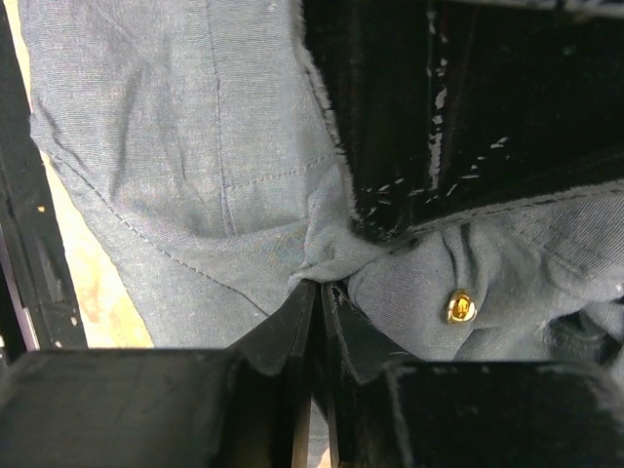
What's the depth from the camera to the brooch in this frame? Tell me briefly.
It's 12.4 cm away.
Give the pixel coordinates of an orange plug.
I don't see the orange plug anywhere in the frame.
